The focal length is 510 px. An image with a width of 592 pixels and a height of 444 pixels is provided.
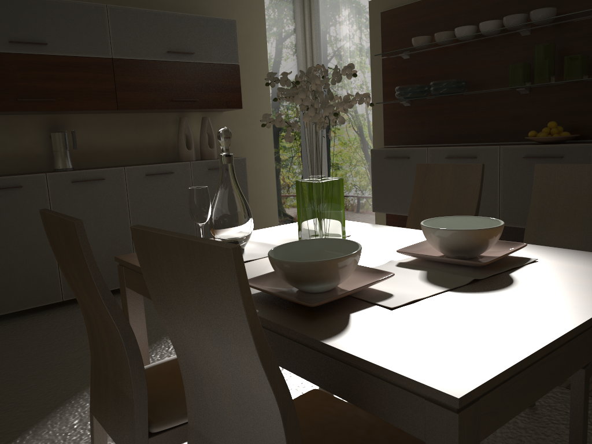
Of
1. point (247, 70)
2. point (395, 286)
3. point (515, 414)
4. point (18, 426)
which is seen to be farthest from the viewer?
point (247, 70)

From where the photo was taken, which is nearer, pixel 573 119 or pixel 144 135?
pixel 573 119

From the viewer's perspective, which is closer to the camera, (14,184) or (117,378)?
(117,378)

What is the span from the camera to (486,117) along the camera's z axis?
158 inches

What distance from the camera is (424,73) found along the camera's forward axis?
4400 millimetres

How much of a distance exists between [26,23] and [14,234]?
1.47 meters

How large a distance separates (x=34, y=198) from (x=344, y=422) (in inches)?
127

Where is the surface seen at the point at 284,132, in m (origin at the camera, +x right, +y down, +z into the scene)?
(-0.13, -0.98, 5.60)

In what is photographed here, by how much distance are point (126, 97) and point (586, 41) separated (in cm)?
332

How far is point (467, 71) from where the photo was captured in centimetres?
408

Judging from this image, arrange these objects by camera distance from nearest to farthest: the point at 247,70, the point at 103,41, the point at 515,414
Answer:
the point at 515,414 < the point at 103,41 < the point at 247,70

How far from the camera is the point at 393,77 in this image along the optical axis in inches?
184

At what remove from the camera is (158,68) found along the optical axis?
417 cm

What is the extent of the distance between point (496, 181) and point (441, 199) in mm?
1512

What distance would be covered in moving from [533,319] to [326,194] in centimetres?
72

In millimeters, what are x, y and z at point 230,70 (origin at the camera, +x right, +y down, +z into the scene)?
(-583, -1360, 4596)

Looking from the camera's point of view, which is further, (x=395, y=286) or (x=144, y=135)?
(x=144, y=135)

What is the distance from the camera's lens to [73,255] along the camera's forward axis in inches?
49.1

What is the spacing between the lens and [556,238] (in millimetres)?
1941

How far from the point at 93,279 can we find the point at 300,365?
519 millimetres

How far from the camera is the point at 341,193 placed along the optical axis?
161 cm

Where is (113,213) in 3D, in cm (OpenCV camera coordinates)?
(-144, -7, 406)

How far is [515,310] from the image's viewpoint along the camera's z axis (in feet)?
3.53
